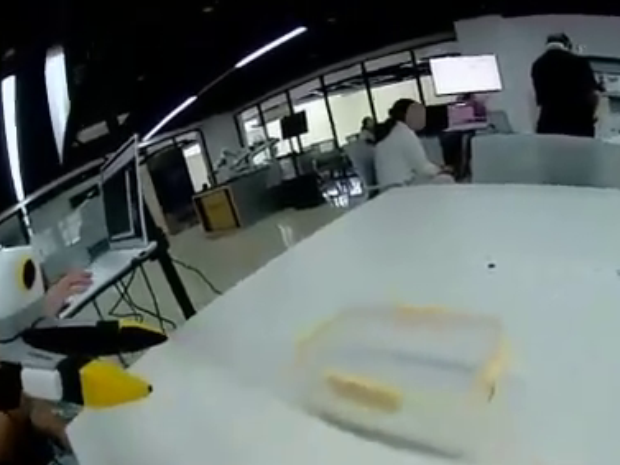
Let me know the depth of the monitor at pixel <111, 202>. [centimetres] Reply in plain English.
Roughly 83 centimetres from the viewpoint.
What's the range from the camera to the container at pixel <403, 370> (centimetres)? Reply in plain English.
It's 33 centimetres away.
For this photo, is pixel <411, 143> or pixel <161, 393> closer to the camera? Reply in plain English.
Pixel <161, 393>.
whether pixel <288, 196> is farther from the viewer than pixel <138, 416>
Answer yes or no.
Yes
